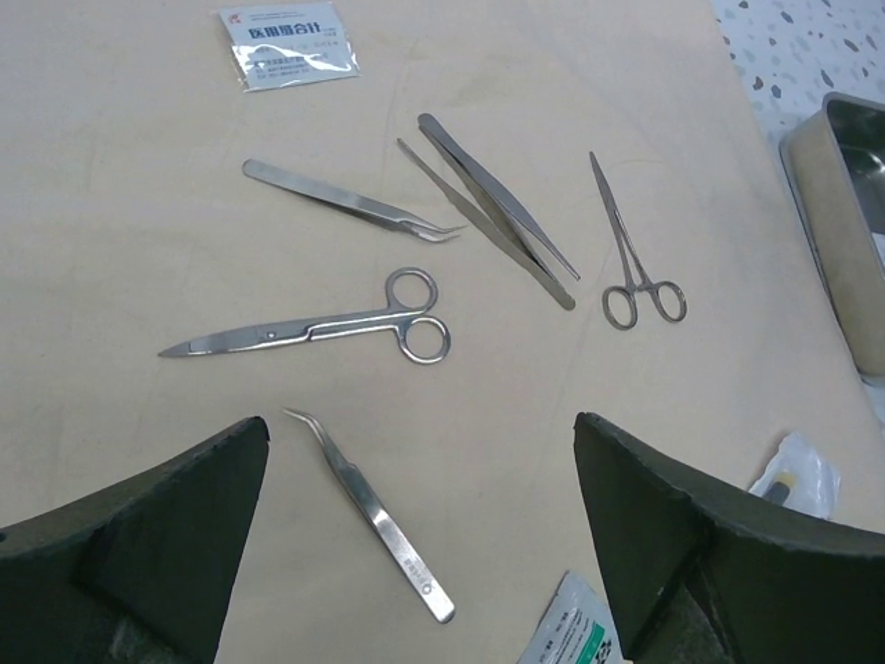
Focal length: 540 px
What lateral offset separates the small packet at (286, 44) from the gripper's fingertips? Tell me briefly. Estimate: 3.2 in to the left.
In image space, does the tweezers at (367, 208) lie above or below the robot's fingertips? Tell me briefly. The tweezers at (367, 208) appears above the robot's fingertips in the image.
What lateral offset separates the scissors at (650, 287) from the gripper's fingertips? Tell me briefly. Estimate: 5.4 in to the right.
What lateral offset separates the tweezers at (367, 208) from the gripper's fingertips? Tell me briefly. Estimate: 1.4 in to the left.
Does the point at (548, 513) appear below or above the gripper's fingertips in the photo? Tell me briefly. In the photo, the point at (548, 513) is below the gripper's fingertips.
